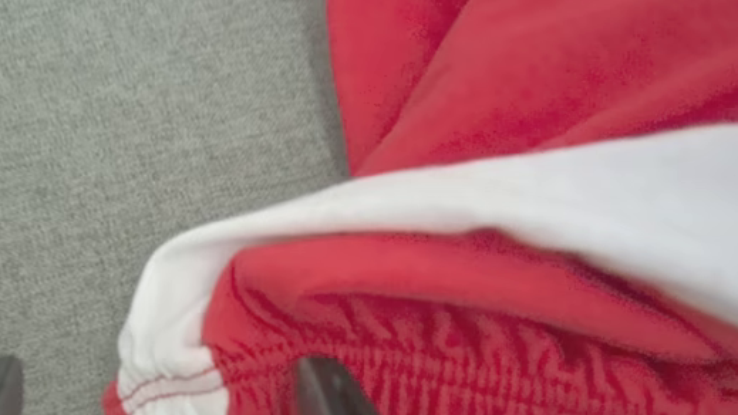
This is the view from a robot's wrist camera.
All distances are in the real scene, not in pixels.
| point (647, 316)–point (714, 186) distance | 1.8 centimetres |
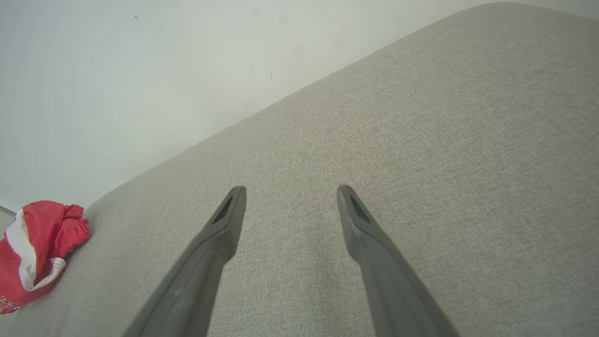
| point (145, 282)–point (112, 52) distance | 51.3 centimetres |
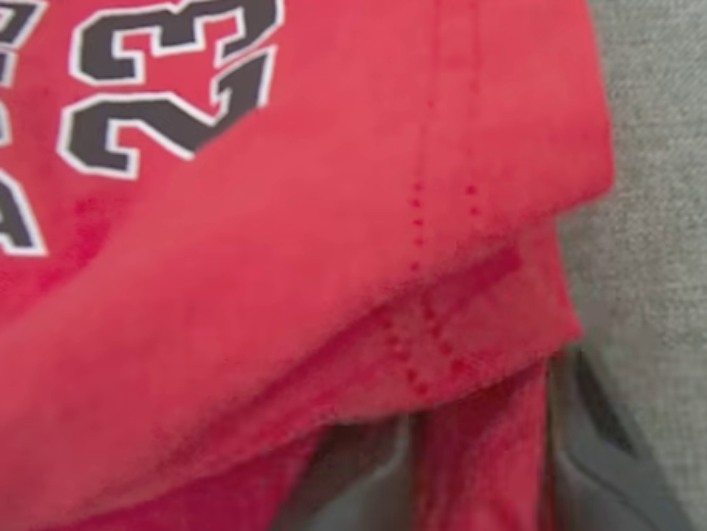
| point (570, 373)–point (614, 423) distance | 0.8 centimetres |
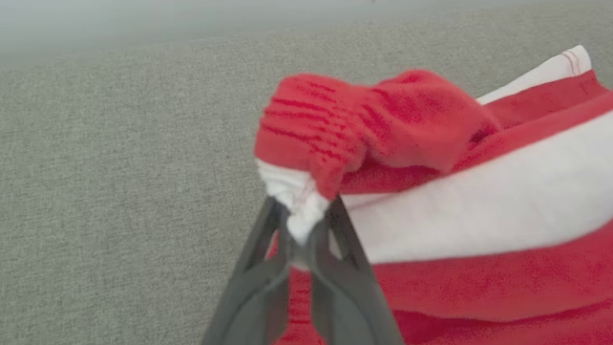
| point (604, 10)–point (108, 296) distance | 40.2 centimetres |
